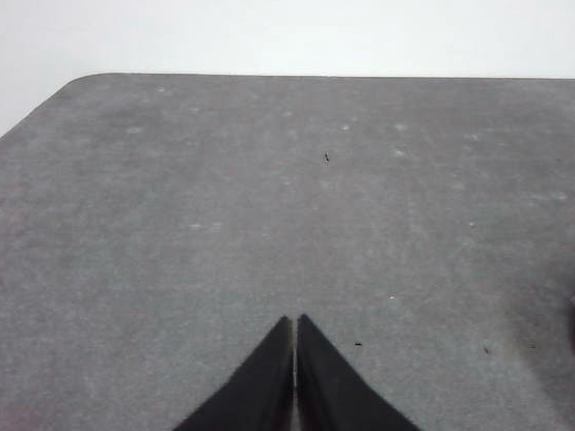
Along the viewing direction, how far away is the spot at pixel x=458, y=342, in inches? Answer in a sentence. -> The spot at pixel x=458, y=342 has a depth from the camera of 10.8 inches.
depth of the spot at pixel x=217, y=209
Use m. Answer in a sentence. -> The distance from the camera to the spot at pixel x=217, y=209 is 0.397 meters.
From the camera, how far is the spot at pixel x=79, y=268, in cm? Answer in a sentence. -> From where the picture was taken, the spot at pixel x=79, y=268 is about 33.0 centimeters away.
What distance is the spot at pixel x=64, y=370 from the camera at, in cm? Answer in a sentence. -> From the viewpoint of this photo, the spot at pixel x=64, y=370 is 25.7 centimeters away.
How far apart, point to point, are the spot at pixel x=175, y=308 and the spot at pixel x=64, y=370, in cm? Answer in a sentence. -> Measured point to point, the spot at pixel x=175, y=308 and the spot at pixel x=64, y=370 are 6.9 centimeters apart.
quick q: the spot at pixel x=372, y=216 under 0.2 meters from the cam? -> nope
